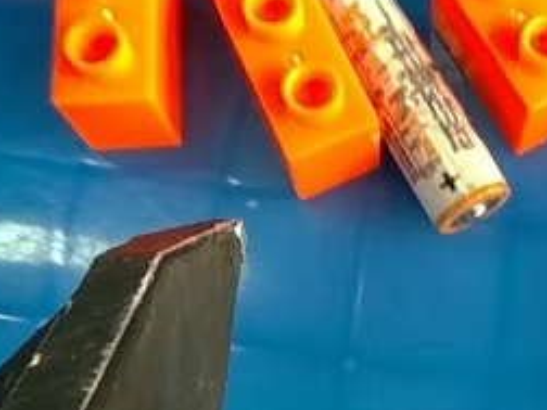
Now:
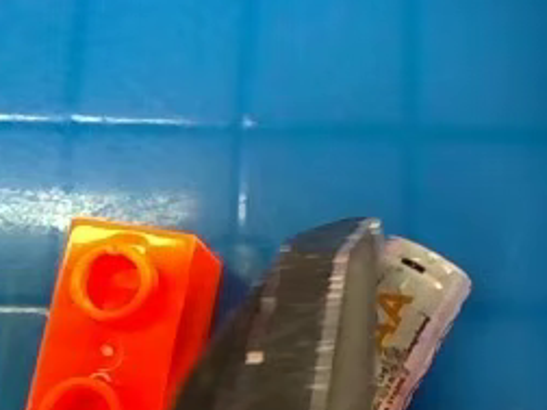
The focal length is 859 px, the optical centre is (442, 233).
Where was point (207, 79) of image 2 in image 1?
[320, 310]
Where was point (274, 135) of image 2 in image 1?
[374, 369]
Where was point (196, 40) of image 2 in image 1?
[314, 273]
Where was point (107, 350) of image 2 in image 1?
out of view
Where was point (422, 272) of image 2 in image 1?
out of view
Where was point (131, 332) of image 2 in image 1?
out of view
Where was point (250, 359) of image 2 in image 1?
on the gripper
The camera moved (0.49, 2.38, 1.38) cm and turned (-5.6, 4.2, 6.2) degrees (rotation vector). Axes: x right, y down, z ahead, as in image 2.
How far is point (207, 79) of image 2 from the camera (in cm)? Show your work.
Same point in image 1: (320, 310)
Lens distortion: small
Corrected for the turn = (320, 310) rotated by (5.6, -4.2, -6.2) degrees = (260, 243)
Parallax in y = 243 - 79 = 164 px
Pixels from centre = 243 - 233 = 10 px
Depth = (focal length * move down - pixels from centre * move ahead) / parallax = (859 * 2.38 - 10 * 1.38) / 164 = (2044.42 - 13.8) / 164 = 2030.62 / 164 = 12.4 cm
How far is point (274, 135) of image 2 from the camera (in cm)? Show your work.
Same point in image 1: (374, 369)
Lens distortion: small
Corrected for the turn = (374, 369) rotated by (5.6, -4.2, -6.2) degrees = (322, 295)
Parallax in y = 295 - 135 = 160 px
Pixels from centre = 295 - 233 = 62 px
Depth = (focal length * move down - pixels from centre * move ahead) / parallax = (859 * 2.38 - 62 * 1.38) / 160 = (2044.42 - 85.56) / 160 = 1958.86 / 160 = 12.2 cm
